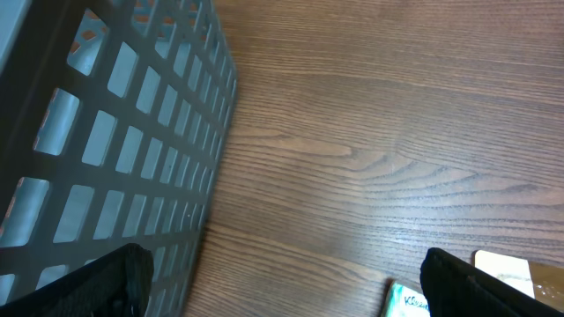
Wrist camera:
Along the viewing direction, how far away is the spot at (115, 283), in centimetres? Say it as you would aloud.
Answer: eight centimetres
Less than 20 centimetres between the lens and the spot at (93, 205)?
Answer: yes
How far is the spot at (149, 103) from me, looking through this camera, in centimetres? Say it as you would aloud.
Answer: eighteen centimetres
The spot at (48, 98) or the spot at (111, 285): which one is farther away from the camera?
Answer: the spot at (48, 98)
How far does the spot at (241, 216) lie from the point of view of this shot, in centimetres? Say it as you would aloud.
Answer: thirty-three centimetres
